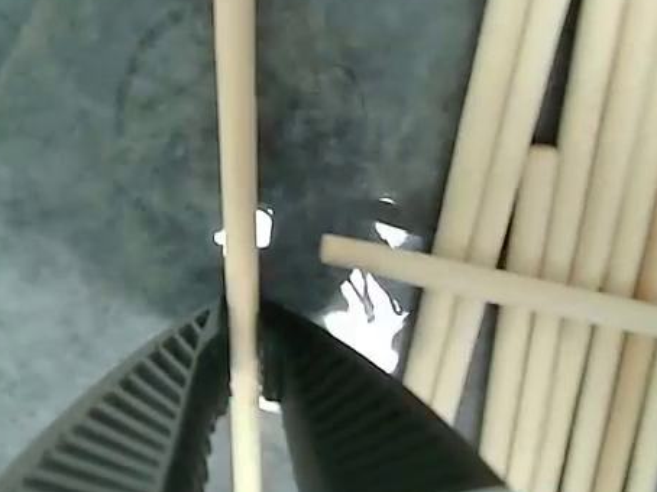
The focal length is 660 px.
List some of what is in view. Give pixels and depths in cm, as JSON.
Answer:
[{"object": "single wooden chopstick", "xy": [236, 141], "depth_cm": 11.5}]

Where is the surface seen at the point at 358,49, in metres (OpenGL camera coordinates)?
(0.005, 0.034, -0.112)

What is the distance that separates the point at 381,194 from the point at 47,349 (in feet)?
0.250

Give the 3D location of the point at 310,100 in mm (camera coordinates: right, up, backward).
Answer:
(-3, 26, -116)

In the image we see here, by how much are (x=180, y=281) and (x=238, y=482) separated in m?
0.049

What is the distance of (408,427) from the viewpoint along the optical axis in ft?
0.323

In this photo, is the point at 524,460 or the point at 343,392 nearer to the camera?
the point at 343,392

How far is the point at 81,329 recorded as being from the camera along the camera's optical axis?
134 mm

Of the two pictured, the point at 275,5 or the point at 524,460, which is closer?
the point at 275,5

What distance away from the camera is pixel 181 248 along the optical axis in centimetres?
12.8

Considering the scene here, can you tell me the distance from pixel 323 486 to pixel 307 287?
0.056m

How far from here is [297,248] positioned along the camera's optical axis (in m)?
0.133

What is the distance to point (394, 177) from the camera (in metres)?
0.127

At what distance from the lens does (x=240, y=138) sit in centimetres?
11.4

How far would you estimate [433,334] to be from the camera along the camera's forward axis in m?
0.133

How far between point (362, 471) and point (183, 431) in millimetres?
26

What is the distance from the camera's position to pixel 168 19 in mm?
104
